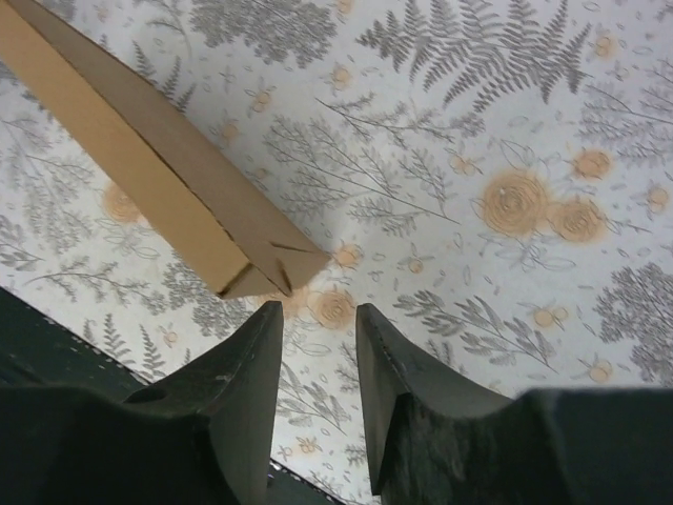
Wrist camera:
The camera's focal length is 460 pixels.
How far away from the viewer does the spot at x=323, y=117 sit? Maybe 33.6 cm.
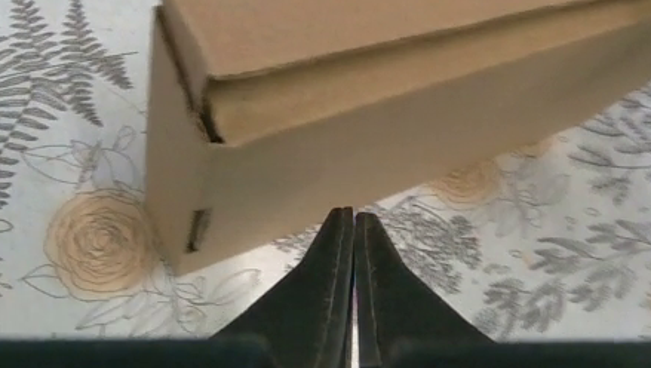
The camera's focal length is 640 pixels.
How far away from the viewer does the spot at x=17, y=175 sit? Maybe 23.4 cm.
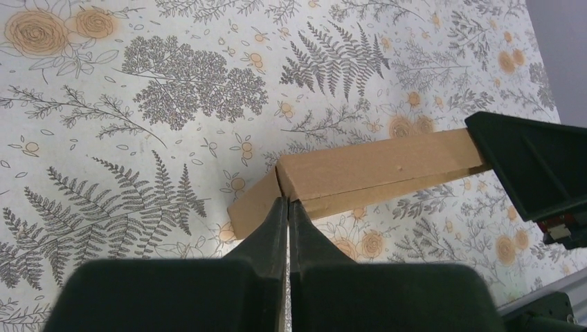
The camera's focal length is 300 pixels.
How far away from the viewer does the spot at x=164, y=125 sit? Maybe 25.8 cm.
